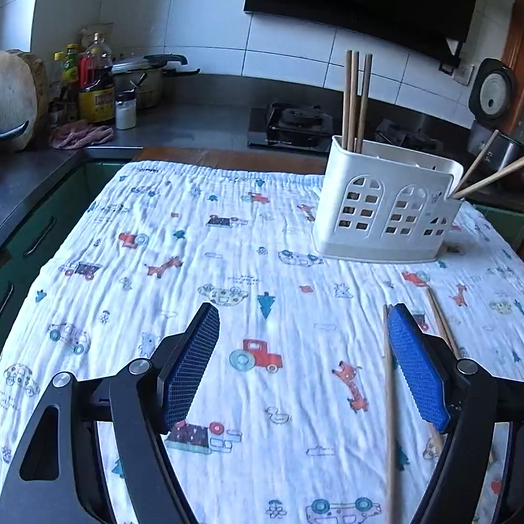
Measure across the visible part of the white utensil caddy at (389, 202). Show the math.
Real size ~ 15.6 cm
Opposite edges: (377, 261), (401, 148)
Apparent size = sqrt((401 - 377)**2 + (261 - 148)**2) = 116 px
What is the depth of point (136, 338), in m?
0.221
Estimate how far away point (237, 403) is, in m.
0.199
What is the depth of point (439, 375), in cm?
7.1
